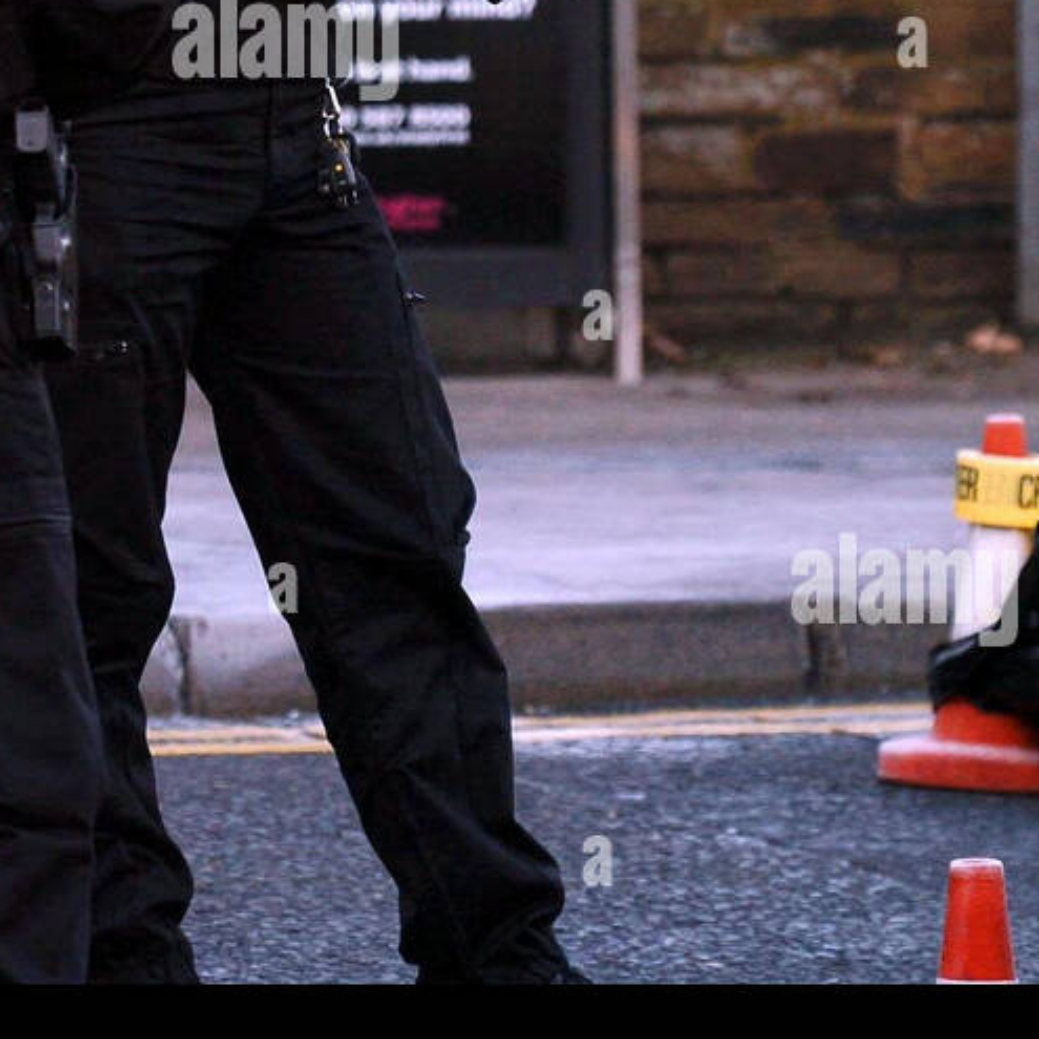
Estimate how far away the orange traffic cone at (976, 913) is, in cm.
941.4
